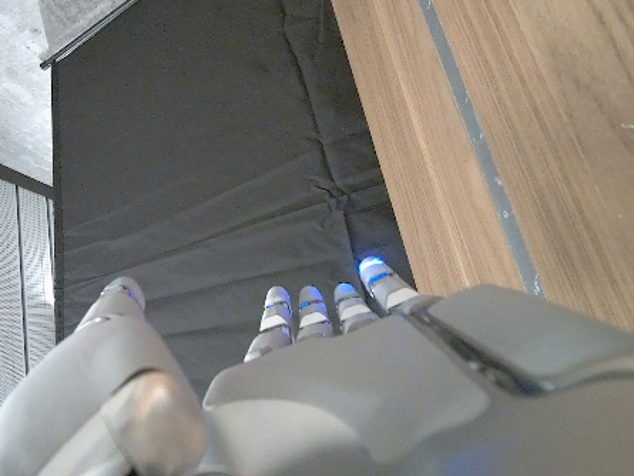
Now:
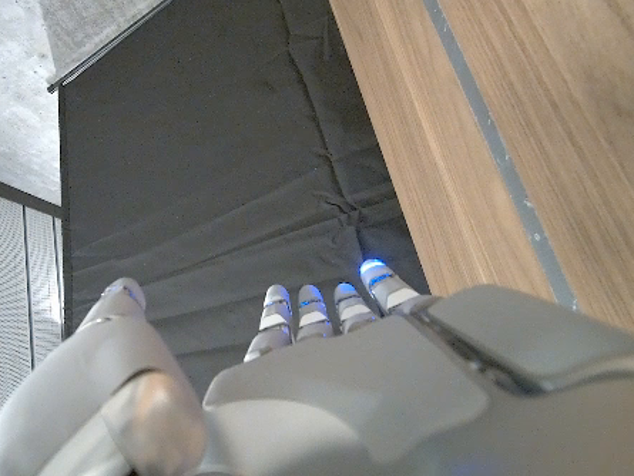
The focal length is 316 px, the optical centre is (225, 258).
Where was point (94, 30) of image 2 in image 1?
[88, 5]
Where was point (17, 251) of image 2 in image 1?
[10, 231]
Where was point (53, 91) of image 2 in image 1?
[46, 68]
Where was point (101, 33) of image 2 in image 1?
[96, 8]
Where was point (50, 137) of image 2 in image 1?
[43, 116]
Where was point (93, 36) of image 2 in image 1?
[87, 11]
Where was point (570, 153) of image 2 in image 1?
[535, 129]
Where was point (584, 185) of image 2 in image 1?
[547, 161]
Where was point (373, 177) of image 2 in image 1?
[363, 162]
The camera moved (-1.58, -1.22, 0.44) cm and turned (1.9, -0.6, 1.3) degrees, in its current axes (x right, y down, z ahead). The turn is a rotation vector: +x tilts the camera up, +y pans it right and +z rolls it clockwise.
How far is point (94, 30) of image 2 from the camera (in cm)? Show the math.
Same point in image 1: (88, 5)
Lens distortion: small, but non-square pixels can throw off triangulation
Estimated depth ~ 99.2 cm
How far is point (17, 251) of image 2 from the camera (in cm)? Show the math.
Same point in image 1: (10, 231)
Lens distortion: small
Corrected for the turn = (10, 231) rotated by (-1.9, 0.6, -1.3) degrees = (15, 246)
Shift in y = 246 - 251 = -5 px, too small to triangulate
Estimated depth ~ 160.9 cm
